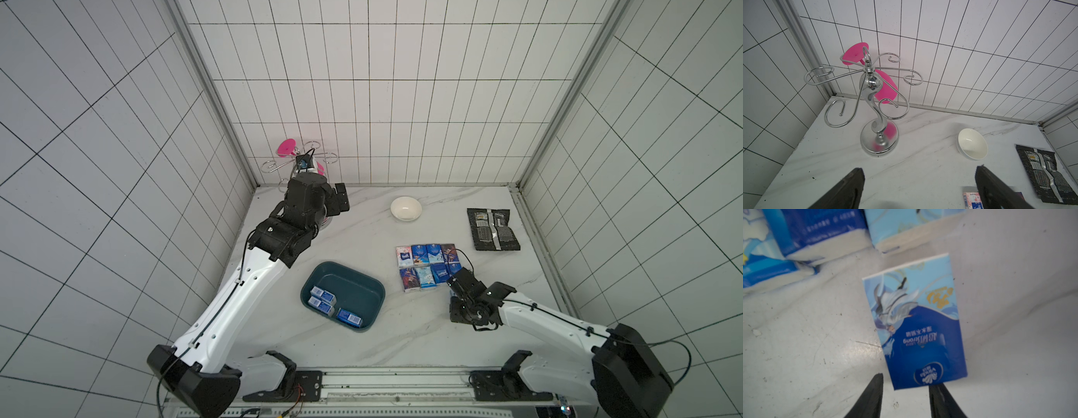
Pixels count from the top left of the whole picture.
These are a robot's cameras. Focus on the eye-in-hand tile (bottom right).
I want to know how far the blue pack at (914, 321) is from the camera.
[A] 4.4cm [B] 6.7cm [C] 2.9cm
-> [B]
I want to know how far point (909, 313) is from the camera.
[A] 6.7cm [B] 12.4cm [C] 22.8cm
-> [A]
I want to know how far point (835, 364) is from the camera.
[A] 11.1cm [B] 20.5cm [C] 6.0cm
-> [A]
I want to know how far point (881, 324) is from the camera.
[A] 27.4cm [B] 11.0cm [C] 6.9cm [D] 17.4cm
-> [C]
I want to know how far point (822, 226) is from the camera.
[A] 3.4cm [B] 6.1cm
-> [B]
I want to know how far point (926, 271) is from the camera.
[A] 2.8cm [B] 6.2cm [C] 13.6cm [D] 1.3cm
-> [B]
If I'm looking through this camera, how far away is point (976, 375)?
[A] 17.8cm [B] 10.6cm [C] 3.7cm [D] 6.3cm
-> [B]
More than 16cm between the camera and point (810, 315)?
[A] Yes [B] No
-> [B]
